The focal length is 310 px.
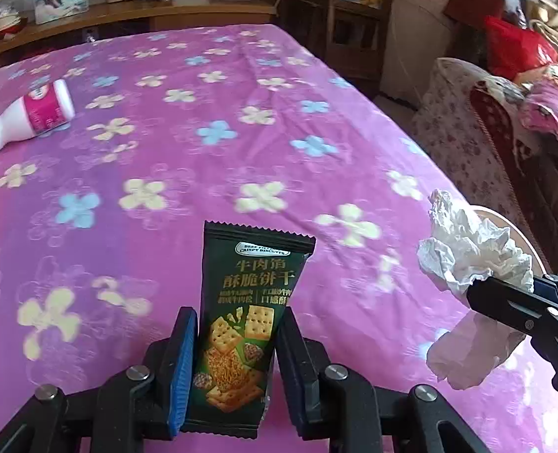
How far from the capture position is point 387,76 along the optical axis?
1.427 metres

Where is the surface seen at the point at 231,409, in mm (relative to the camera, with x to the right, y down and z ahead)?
(-15, 65, 93)

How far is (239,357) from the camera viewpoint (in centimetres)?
9.7

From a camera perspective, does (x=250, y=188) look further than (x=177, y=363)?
Yes

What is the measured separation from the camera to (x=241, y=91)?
344 millimetres

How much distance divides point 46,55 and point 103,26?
0.851 meters

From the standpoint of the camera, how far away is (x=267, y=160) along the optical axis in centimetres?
25.8

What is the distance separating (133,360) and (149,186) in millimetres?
132

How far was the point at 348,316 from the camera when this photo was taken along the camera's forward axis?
0.584 ft

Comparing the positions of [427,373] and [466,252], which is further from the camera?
[427,373]

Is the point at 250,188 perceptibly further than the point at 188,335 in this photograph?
Yes

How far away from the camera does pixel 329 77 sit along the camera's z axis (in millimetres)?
431

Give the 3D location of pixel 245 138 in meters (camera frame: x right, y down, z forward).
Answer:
(-0.030, -0.082, 0.276)

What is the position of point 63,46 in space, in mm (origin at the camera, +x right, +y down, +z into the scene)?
(-883, -807, 892)

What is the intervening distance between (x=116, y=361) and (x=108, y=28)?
1469mm

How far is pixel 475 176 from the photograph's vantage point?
2.395 feet

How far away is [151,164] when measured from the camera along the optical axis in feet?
0.758

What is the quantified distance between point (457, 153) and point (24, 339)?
39.12 inches

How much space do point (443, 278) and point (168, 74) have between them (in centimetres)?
39.1

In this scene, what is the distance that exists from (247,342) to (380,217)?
0.176 metres

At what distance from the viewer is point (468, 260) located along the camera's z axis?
12.4cm

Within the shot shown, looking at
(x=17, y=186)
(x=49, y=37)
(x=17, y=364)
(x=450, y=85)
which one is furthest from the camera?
(x=49, y=37)

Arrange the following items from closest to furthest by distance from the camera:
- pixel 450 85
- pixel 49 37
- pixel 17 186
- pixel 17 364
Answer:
pixel 17 364 < pixel 17 186 < pixel 450 85 < pixel 49 37
